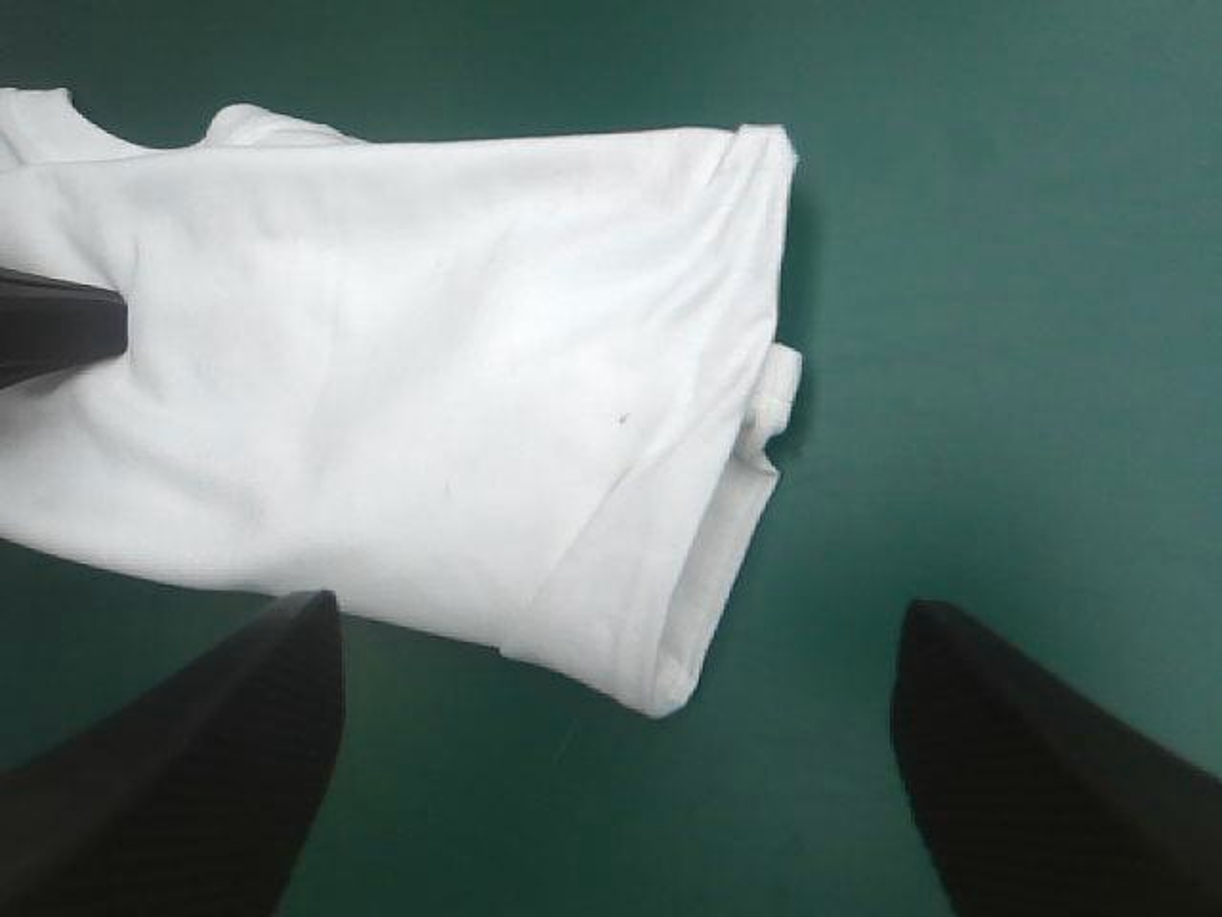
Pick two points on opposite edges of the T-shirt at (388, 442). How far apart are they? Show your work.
Physical size ~ 15.8 cm
Opposite edges: (380, 617), (404, 144)
Apparent size = sqrt((404 - 380)**2 + (617 - 144)**2) = 474 px
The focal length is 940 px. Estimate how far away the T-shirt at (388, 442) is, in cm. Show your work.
Distance = focal length * physical size / apparent size = 940 * 15.8 / 474 = 31.3 cm
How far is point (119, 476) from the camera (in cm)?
35.5
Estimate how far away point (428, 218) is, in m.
0.318
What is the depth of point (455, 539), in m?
0.288
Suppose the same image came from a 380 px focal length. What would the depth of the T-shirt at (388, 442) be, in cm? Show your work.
Distance = focal length * physical size / apparent size = 380 * 15.8 / 474 = 12.7 cm
